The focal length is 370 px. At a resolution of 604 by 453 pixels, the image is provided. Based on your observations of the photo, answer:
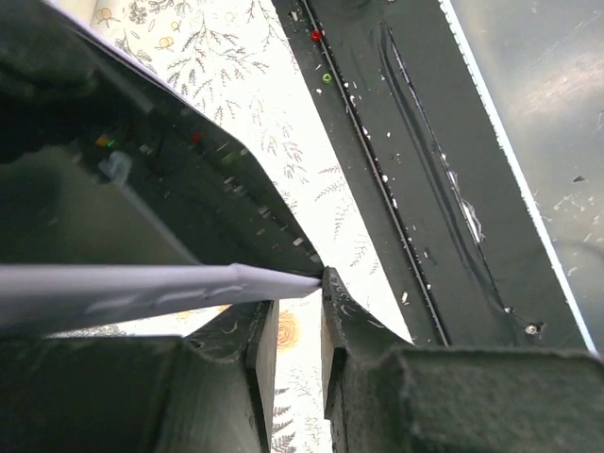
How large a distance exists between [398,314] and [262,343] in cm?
30.1

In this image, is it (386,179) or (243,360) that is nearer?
(243,360)

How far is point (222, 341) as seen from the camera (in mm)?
77

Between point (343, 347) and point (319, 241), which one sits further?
point (319, 241)

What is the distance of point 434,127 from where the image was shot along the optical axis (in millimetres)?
359

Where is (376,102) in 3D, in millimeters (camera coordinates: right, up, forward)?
(72, 126, 362)

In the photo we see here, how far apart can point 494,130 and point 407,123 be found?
8.6 cm

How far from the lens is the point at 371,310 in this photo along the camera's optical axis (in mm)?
358

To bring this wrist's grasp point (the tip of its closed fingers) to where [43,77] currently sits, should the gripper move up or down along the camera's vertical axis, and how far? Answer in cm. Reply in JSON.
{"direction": "up", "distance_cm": 4.0}

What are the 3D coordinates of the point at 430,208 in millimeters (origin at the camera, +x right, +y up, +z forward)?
(125, 21, 359)

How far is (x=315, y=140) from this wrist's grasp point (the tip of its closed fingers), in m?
0.238

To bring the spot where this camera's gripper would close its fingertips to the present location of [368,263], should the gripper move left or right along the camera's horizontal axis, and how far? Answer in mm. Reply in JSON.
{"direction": "right", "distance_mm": 65}

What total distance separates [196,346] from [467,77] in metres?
0.382

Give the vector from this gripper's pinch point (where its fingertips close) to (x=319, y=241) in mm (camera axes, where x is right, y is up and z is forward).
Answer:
(18, 8, 210)

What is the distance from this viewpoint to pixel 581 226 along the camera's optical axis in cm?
35.8

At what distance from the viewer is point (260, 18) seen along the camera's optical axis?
36.4 centimetres

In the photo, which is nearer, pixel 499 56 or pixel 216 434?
pixel 216 434

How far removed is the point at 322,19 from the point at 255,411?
38.3 cm

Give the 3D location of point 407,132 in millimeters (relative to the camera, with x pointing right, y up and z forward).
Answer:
(102, 96, 361)

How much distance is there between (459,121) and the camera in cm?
35.8

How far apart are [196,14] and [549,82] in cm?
35.8

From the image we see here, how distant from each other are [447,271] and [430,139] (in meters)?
0.130

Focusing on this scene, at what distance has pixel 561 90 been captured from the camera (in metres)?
0.361

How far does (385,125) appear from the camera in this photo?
0.361 m

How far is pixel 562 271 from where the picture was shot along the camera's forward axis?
0.357 m
